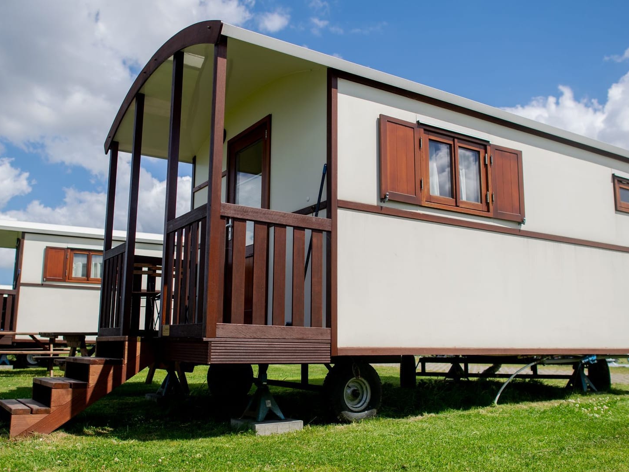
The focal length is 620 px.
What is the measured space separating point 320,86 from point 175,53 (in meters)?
1.36

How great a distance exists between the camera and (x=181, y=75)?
221 inches

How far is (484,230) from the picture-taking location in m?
6.68

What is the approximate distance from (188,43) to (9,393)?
16.3ft

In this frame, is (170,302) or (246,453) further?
(170,302)

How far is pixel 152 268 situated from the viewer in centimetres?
640

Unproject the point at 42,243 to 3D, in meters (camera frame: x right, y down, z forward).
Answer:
(-5.75, 0.15, 12.97)

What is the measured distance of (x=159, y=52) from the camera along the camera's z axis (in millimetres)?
5906

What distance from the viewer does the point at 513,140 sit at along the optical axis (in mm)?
7247

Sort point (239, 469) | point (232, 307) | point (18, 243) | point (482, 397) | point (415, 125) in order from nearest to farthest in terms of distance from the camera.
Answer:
point (239, 469)
point (232, 307)
point (415, 125)
point (482, 397)
point (18, 243)

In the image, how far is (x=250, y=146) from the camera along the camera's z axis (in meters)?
7.22

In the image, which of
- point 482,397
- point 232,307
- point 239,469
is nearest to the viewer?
point 239,469

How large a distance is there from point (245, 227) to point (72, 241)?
9.64 meters

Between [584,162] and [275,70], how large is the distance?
170 inches

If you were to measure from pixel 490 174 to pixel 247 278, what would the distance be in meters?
2.89

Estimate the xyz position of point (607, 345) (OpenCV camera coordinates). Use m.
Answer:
(3.61, 1.35, 7.73)

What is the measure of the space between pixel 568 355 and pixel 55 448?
609 cm

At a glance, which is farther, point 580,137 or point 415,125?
point 580,137

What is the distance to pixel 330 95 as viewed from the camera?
18.3 ft

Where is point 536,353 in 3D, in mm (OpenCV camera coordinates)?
(2463, 1308, 6954)

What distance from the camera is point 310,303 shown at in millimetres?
5192

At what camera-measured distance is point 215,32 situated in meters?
4.94

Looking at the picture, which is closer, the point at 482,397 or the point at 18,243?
the point at 482,397
